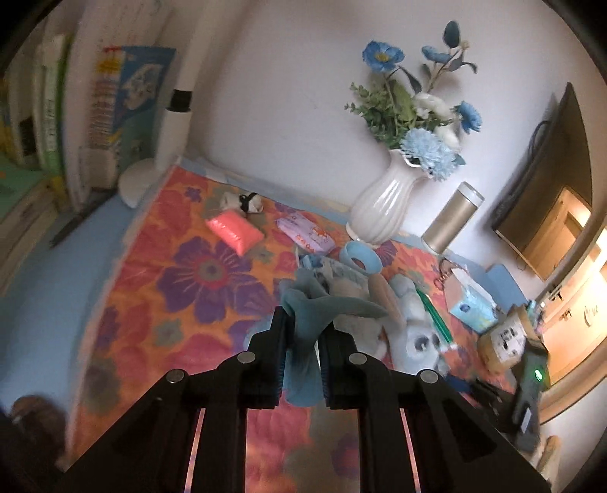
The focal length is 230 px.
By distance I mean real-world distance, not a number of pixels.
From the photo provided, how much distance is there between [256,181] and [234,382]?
0.382 metres

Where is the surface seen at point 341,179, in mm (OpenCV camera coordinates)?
(80, -145, 437)

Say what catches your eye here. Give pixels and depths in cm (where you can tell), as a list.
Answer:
- teal cloth [314,314]
- purple wipes pack [305,233]: 31.3 cm
- floral quilt [197,280]: 21.5 cm
- pink pouch [233,229]: 25.7 cm

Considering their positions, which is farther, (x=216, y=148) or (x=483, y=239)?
(x=483, y=239)

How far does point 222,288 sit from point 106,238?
158 mm

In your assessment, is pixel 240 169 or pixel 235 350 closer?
pixel 235 350

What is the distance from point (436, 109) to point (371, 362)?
353 mm

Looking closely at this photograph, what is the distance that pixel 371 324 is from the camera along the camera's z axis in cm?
19.8

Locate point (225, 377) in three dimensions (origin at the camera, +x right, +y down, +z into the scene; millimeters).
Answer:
(-24, 40, 65)

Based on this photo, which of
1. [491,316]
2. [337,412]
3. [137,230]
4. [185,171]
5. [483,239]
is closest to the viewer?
[337,412]

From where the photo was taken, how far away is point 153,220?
22.7 cm

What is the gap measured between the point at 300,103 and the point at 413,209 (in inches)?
13.80

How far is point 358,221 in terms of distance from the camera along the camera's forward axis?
37.1 cm

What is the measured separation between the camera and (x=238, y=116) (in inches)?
13.22

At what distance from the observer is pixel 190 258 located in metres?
0.229

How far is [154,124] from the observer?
0.304 m

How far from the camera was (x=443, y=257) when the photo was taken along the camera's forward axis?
0.527 metres

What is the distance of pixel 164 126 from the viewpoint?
0.259 m
